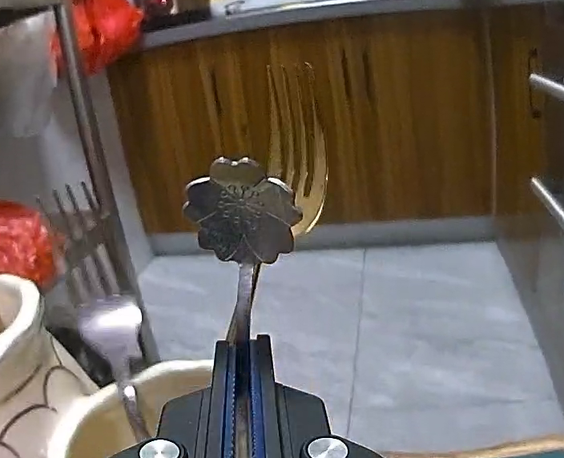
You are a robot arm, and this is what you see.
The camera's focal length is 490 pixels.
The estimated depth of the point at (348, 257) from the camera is 1.58 m.
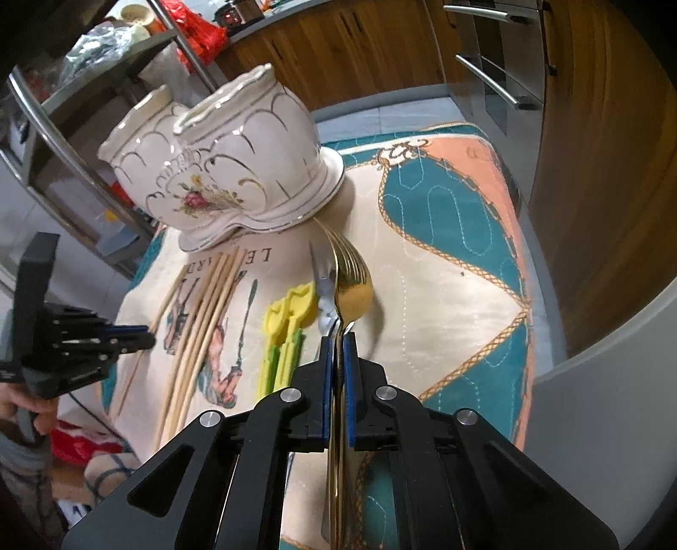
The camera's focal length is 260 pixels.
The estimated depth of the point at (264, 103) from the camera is 0.12 m.
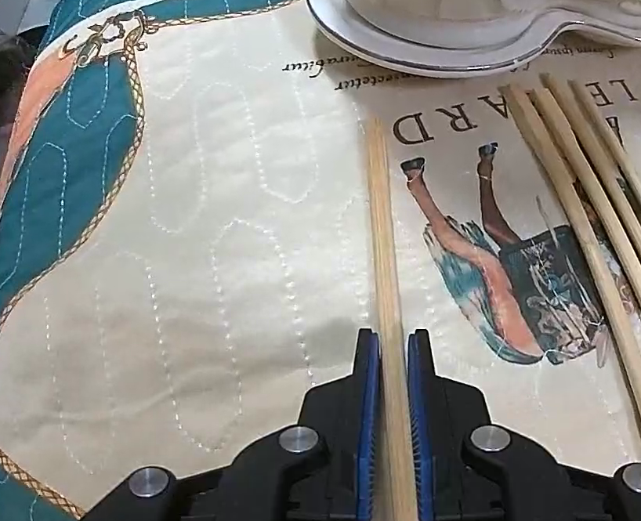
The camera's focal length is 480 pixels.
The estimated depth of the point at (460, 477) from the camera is 0.07 m.
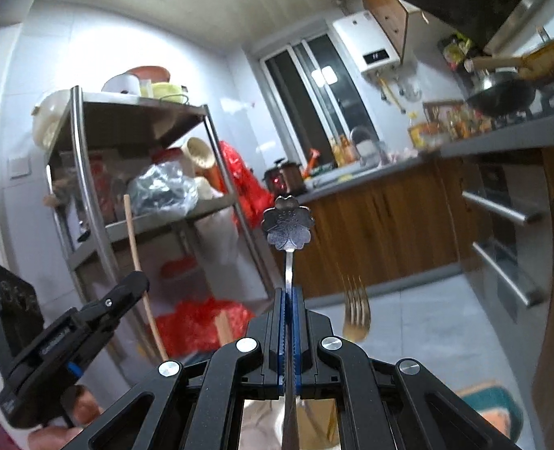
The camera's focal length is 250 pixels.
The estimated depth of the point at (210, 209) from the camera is 0.78 m.
